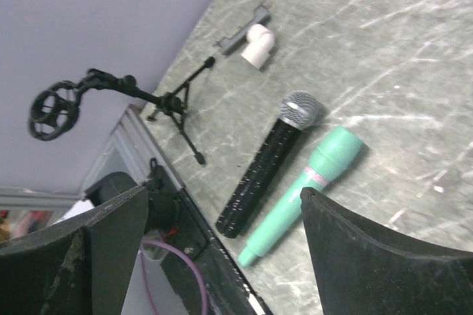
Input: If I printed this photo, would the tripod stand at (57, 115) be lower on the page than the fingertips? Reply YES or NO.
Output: NO.
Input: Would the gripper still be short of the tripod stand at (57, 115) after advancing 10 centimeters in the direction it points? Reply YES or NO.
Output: YES.
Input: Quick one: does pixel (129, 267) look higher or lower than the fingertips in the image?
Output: Lower.
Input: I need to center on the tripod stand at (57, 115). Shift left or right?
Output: Left.
